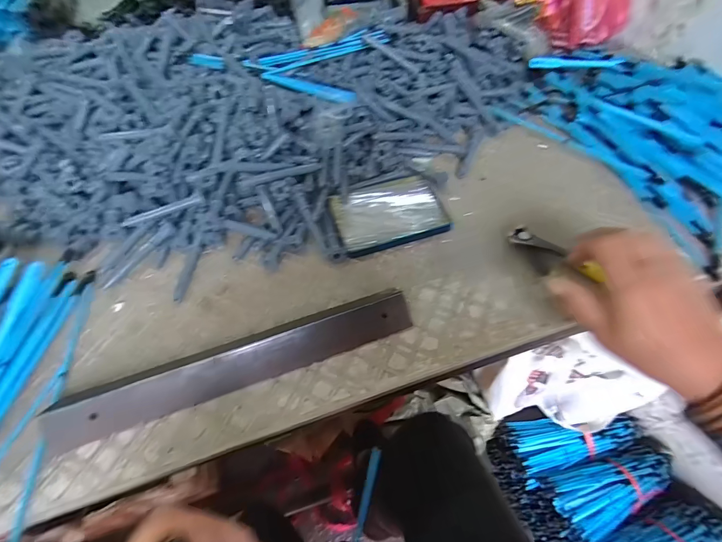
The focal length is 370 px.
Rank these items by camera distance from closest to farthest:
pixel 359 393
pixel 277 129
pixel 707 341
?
1. pixel 707 341
2. pixel 359 393
3. pixel 277 129

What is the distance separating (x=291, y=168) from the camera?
1.435 feet

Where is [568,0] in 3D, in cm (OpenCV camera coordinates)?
(33.6, -43.7, 60.1)

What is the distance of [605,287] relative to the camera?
276mm

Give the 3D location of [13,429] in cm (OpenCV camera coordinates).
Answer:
(-28.9, 13.2, 30.9)

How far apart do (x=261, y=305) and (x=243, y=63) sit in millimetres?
361

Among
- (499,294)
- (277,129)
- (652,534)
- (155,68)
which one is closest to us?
(499,294)

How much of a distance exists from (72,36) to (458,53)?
1.848 ft

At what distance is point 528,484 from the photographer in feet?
2.60

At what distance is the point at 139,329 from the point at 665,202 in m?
0.58

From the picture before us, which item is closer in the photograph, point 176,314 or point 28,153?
point 176,314

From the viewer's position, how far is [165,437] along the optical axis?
304 millimetres

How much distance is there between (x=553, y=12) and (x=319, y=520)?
3.816ft

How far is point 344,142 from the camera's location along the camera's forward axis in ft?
1.60

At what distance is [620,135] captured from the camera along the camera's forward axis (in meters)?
0.47

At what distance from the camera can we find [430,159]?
0.49 meters

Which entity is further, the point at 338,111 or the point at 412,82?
the point at 412,82

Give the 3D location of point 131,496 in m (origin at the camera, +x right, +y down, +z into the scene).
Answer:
(-0.459, 0.452, 0.743)

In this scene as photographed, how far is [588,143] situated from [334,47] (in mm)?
375

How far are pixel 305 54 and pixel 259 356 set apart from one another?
44.4 cm

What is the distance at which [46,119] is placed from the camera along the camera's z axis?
1.635ft

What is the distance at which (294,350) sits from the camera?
13.35 inches

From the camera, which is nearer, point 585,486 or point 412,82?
point 412,82
